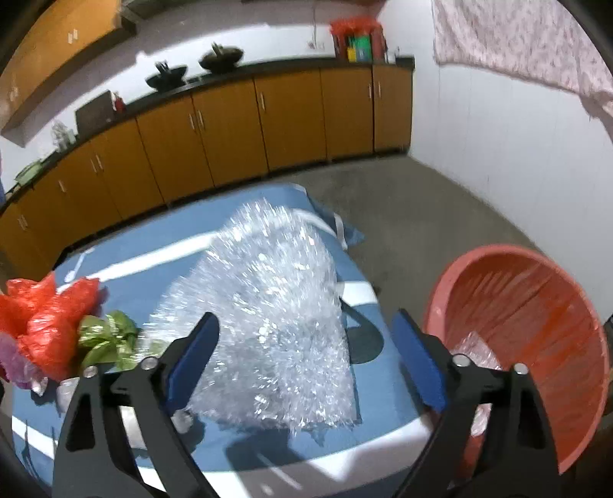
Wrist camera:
Query: Pixel column 442, row 80 is it farther from camera than the bubble wrap at pixel column 268, row 307?
Result: yes
Query: Pixel column 311, row 150 is it farther from camera than pixel column 141, row 115?
Result: yes
Query: Pixel column 462, row 219 is it farther from camera than pixel column 401, row 177?
Result: no
Query: Pixel column 409, row 425 is it farther from camera than pixel column 408, row 295?
Result: no
Query: Pixel column 401, row 177 and the bubble wrap at pixel column 268, row 307: distance?
Result: 59.7 inches
Query: How far from pixel column 311, row 150 is pixel column 408, row 295?
Result: 44.6 inches
